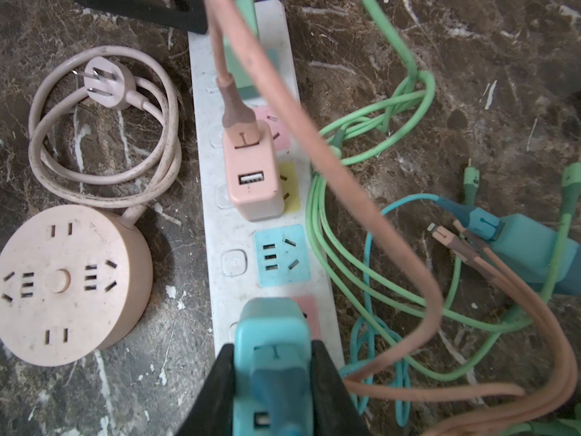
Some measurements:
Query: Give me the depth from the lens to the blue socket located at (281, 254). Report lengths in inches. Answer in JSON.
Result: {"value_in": 6.2}
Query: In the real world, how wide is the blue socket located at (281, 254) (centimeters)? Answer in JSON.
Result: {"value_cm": 3.3}
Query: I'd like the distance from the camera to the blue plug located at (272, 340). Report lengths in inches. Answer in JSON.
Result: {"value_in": 3.0}
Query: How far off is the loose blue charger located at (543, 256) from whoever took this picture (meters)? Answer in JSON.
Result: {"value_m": 0.138}
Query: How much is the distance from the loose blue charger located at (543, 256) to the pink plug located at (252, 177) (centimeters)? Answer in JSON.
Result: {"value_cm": 16.9}
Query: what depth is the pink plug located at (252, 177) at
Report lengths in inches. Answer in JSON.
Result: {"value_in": 4.8}
